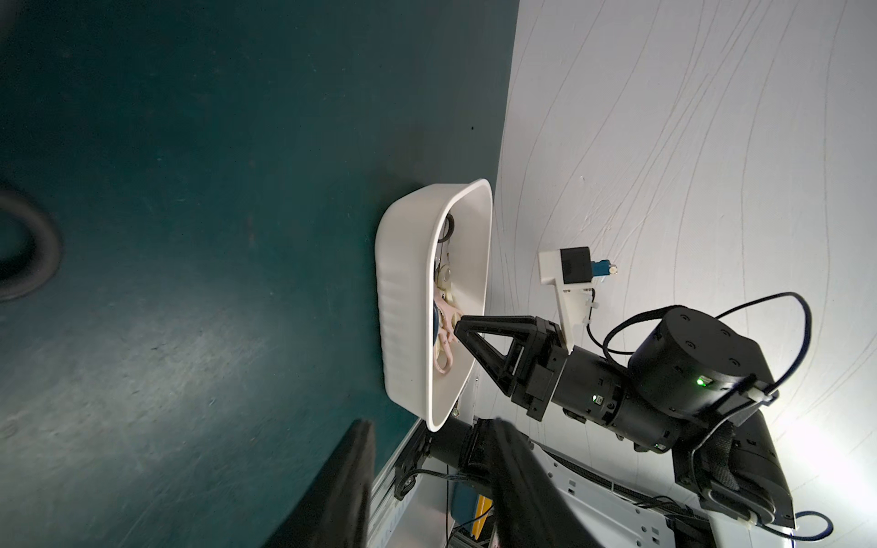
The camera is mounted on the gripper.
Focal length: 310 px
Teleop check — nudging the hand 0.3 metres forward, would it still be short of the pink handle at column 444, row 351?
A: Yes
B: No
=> B
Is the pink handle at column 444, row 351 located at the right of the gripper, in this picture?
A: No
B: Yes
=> B
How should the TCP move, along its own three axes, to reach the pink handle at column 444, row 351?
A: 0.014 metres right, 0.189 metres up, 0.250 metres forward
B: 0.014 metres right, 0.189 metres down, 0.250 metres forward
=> B
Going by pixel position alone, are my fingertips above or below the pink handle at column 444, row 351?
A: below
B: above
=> A
